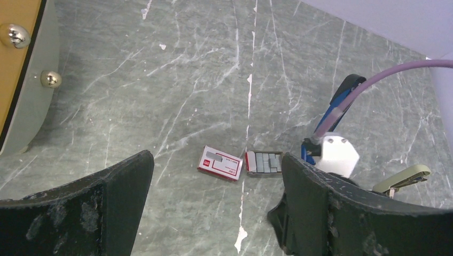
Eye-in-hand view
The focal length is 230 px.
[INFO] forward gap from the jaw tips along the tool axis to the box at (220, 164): 11.2 centimeters.
